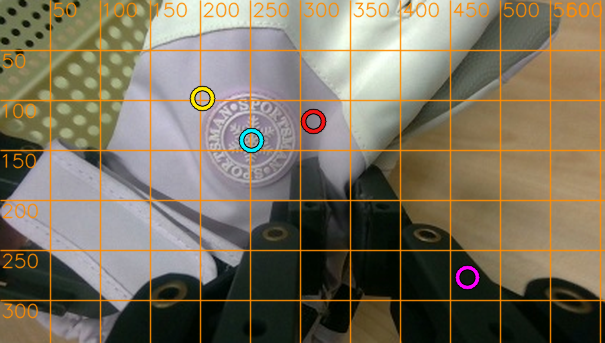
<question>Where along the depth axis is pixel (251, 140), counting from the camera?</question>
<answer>0.097 metres</answer>
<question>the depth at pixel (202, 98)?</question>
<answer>0.095 metres</answer>
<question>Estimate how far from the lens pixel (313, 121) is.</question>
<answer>0.098 metres</answer>
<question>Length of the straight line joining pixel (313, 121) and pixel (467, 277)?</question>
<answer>0.060 metres</answer>
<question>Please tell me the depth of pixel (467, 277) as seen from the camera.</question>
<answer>0.057 metres</answer>
